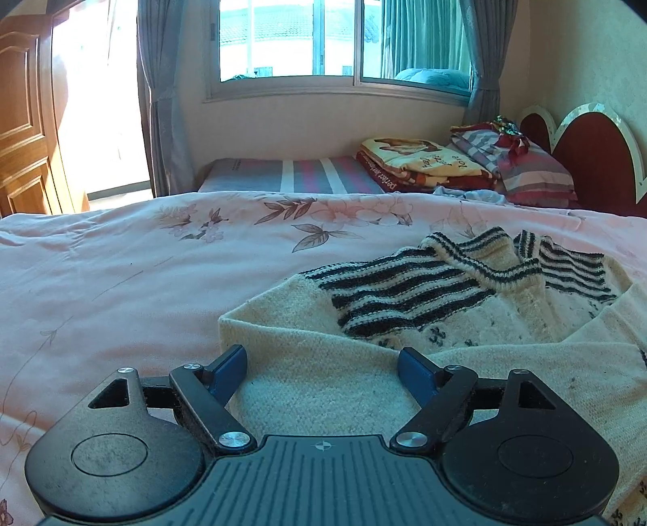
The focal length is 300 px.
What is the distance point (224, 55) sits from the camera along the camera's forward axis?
132.5 centimetres

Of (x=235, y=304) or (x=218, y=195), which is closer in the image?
(x=235, y=304)

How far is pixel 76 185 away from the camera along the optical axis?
1588 mm

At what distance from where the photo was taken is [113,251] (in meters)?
0.244

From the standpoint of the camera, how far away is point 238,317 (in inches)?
6.46

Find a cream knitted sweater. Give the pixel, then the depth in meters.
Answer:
[404, 324], 0.168 meters

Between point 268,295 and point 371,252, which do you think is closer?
point 268,295

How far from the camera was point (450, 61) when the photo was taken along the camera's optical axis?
225.2 centimetres

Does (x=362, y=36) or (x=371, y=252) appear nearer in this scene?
(x=371, y=252)

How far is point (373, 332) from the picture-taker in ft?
0.536

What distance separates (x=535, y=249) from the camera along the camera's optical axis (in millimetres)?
241

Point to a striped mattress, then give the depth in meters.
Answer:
[291,176], 1.311 meters

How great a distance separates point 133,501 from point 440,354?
6.03 inches

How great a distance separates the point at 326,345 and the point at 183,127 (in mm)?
1709

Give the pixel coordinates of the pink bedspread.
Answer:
(121, 283)

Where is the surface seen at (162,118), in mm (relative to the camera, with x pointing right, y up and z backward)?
(-835, 841, -1250)

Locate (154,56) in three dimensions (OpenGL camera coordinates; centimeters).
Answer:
(-85.0, 113.0, -103.1)

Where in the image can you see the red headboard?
(599, 162)

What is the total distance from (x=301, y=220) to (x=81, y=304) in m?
0.212

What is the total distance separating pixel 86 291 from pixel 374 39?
3.265m

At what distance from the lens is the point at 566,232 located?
0.298m
